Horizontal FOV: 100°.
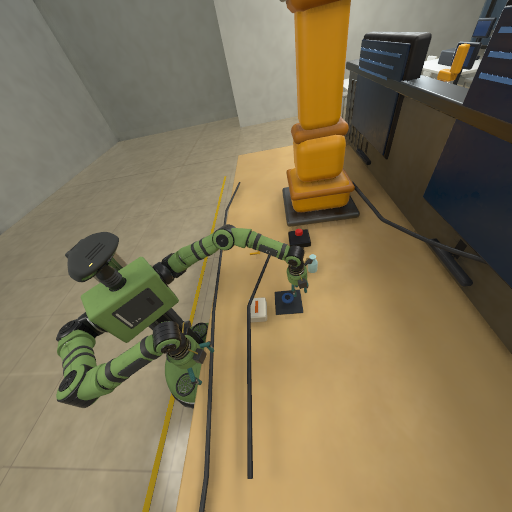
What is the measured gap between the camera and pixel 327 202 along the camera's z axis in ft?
4.16

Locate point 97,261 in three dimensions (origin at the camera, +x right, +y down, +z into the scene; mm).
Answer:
(-505, 18, 681)

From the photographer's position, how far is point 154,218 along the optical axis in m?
3.43

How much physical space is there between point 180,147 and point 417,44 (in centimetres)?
582.6

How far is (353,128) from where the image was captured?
5.985ft

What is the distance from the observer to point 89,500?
50.93 inches

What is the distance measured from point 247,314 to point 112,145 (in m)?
8.79

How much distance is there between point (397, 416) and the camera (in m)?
0.66

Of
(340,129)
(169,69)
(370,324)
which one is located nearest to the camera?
(370,324)

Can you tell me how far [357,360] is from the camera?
0.78 metres

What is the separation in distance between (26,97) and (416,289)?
7.89 m

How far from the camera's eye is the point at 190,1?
511.9 centimetres

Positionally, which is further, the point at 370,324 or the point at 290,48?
the point at 290,48

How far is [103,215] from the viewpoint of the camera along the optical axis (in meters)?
3.83

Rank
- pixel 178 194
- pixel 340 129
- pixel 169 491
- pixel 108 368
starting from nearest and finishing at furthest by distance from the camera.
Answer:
pixel 108 368
pixel 340 129
pixel 169 491
pixel 178 194

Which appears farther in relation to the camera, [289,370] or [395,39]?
[395,39]

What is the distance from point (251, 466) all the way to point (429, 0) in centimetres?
760.2

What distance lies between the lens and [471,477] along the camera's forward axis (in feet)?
1.81

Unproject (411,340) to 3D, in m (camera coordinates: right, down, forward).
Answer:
(0.577, 0.314, 0.793)

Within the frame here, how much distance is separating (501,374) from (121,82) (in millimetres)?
9115

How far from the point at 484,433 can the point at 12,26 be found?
9066 millimetres

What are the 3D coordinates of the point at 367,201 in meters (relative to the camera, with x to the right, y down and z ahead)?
(0.616, -0.301, 1.179)

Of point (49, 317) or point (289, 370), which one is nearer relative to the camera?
point (289, 370)
